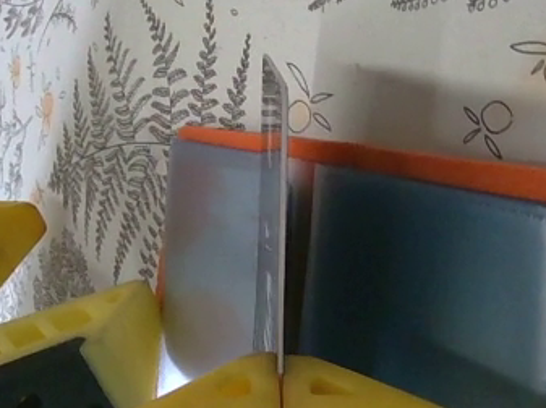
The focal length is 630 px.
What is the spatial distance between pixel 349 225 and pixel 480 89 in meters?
0.04

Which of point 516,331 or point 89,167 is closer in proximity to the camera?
point 516,331

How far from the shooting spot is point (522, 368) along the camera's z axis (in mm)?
94

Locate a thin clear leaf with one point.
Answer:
(271, 214)

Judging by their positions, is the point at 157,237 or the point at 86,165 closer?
the point at 157,237

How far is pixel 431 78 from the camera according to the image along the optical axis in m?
0.12

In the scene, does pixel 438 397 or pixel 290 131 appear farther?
pixel 290 131

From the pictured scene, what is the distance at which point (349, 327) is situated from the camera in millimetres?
124

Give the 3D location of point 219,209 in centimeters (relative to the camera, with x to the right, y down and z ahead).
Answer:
(-1.3, 0.1, 15.8)

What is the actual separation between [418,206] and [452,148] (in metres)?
0.01

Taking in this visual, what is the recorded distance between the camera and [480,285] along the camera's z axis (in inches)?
3.91

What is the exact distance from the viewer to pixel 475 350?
10.0cm

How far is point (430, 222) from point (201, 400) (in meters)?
0.05

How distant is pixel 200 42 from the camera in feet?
0.59

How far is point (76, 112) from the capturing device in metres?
0.26

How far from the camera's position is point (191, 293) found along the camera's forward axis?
17.1cm

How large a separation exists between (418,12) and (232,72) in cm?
6.3

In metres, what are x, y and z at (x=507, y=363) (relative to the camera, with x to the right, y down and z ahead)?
(0.035, 0.024, 0.096)
